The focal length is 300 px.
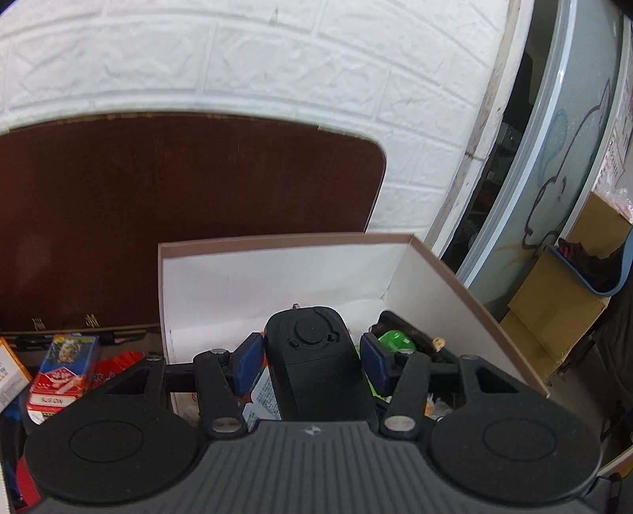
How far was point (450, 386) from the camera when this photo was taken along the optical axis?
0.266ft

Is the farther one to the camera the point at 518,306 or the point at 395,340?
the point at 518,306

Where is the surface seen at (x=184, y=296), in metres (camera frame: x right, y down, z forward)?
(-0.122, 0.028, 0.264)

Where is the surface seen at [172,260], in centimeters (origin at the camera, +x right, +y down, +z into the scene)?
(-11.8, -0.6, 23.1)

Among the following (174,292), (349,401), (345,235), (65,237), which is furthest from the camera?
(345,235)

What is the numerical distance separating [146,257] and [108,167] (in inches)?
3.60

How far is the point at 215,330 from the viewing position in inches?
12.08

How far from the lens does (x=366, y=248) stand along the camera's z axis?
0.332 m

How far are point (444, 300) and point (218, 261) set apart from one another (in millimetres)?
250

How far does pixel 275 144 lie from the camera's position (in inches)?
8.96

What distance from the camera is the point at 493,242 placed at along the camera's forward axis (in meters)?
0.547

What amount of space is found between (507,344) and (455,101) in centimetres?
32.0

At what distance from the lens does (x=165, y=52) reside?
0.169 m

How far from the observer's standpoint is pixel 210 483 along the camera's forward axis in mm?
41

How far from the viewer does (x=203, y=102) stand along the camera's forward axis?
0.214m

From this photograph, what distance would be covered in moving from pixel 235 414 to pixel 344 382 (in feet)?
0.234

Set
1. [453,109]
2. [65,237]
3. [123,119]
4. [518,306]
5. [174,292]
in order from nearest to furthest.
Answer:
[123,119] < [65,237] < [174,292] < [453,109] < [518,306]

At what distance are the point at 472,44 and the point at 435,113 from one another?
0.425ft

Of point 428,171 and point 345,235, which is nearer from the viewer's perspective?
point 345,235

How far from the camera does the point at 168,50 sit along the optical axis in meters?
0.169

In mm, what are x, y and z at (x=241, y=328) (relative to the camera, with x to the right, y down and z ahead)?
(-79, 68, 319)

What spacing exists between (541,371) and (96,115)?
50.51 inches

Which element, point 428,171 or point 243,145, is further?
point 428,171
